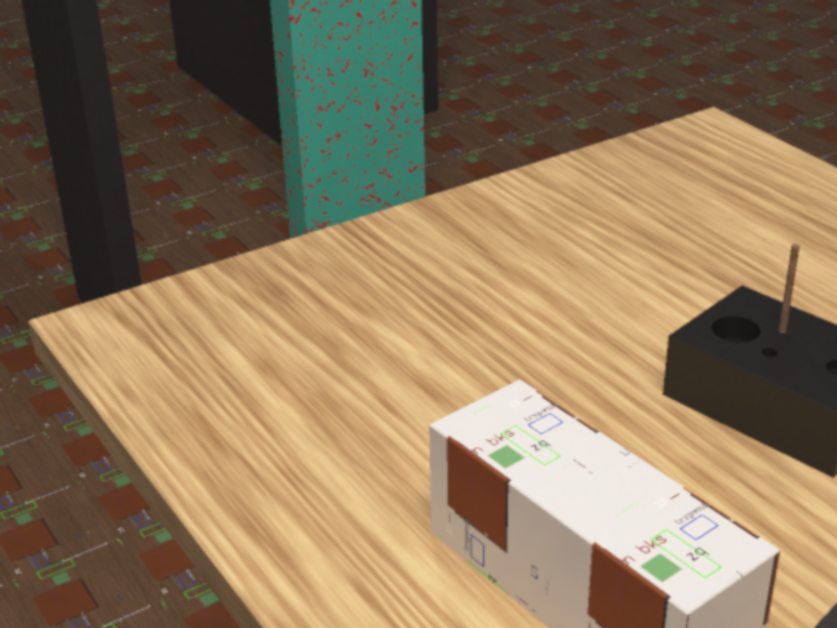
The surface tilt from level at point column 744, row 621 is 90°.
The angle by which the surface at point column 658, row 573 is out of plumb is 90°.
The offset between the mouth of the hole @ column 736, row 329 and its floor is 0.6 inches.
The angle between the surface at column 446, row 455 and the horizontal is 90°.
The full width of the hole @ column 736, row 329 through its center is 1.2 inches.
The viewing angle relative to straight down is 58°.
